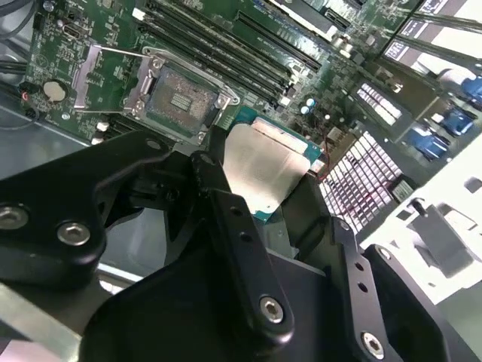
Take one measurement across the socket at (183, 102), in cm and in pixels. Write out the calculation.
Real size ≈ 6.9 cm
Edges: (150, 92), (217, 113)
Size in the image = √((217 − 150)² + (113 − 92)²) = 70 px
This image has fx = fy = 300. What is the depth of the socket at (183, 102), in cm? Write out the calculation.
Depth = focal length × real size ÷ size in the image = 300 × 6.9 ÷ 70 = 29.6 cm
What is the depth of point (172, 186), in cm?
10.7
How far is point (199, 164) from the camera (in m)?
0.108
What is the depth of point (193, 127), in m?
0.316
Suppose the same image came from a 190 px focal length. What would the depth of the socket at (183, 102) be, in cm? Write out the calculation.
Depth = focal length × real size ÷ size in the image = 190 × 6.9 ÷ 70 = 18.7 cm
